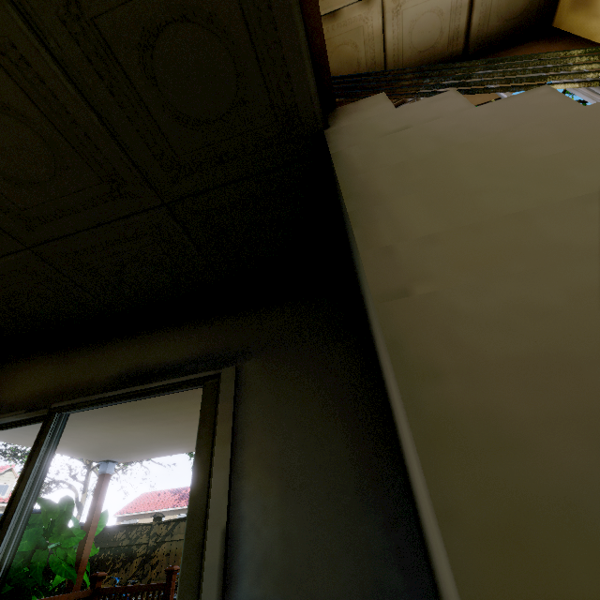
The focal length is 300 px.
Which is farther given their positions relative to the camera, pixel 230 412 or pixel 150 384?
pixel 150 384

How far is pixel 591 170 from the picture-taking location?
0.89 metres

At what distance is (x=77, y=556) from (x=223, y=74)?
20.8 ft

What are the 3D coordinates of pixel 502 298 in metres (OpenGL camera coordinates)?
(0.49, 0.00, -0.73)

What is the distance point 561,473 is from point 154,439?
4927mm

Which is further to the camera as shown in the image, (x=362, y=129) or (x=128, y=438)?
(x=128, y=438)

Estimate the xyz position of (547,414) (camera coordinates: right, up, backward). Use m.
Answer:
(0.47, -0.22, -0.57)

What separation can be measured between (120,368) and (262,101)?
209 cm

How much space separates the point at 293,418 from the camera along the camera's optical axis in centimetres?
171

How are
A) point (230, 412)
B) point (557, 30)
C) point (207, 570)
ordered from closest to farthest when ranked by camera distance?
point (207, 570) → point (230, 412) → point (557, 30)

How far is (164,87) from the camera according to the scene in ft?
4.34

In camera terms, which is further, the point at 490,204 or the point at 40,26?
the point at 40,26

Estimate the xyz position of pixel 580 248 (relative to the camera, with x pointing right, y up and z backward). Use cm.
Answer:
(71, 13, -75)

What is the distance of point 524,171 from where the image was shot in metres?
0.96

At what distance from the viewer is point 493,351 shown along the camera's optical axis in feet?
2.19

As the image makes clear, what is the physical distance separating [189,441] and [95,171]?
4.16m

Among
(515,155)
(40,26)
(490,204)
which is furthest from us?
(40,26)

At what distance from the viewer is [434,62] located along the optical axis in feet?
12.5

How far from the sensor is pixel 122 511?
152 ft

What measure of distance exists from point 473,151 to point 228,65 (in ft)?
3.48

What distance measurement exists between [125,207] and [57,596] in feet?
15.9

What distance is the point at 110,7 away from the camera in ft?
3.66

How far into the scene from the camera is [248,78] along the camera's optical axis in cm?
132
